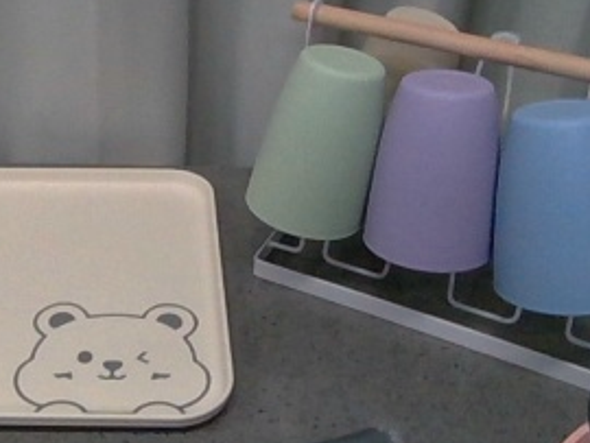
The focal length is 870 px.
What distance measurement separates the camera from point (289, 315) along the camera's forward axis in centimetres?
58.5

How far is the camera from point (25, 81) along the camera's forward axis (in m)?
0.68

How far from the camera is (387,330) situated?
1.910 feet

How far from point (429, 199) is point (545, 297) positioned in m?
0.08

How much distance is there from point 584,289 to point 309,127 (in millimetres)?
177

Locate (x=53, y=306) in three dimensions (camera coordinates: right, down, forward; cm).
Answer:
(-16.1, 5.7, 56.7)

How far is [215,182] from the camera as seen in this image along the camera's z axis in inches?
28.45

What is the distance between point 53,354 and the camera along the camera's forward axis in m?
0.53

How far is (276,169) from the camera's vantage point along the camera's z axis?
0.56 meters

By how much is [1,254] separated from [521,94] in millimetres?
368

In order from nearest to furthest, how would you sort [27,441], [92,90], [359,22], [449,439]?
1. [27,441]
2. [449,439]
3. [359,22]
4. [92,90]

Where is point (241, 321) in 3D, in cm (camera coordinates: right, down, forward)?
(-3.6, 6.6, 57.5)

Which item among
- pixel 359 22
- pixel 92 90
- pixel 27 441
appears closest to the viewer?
pixel 27 441

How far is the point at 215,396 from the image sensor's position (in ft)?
1.67

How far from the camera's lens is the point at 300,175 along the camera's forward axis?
21.66 inches

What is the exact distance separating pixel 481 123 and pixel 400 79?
2.89 inches

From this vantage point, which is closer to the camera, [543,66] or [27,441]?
[27,441]

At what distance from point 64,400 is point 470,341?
0.840 ft

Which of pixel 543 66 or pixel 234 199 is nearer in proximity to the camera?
pixel 543 66

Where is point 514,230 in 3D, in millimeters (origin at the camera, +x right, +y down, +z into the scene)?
(121, 4, 517)

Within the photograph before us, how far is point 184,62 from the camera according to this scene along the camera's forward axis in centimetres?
70.8

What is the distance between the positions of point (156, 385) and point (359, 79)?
0.22 meters

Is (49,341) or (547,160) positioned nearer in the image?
(547,160)
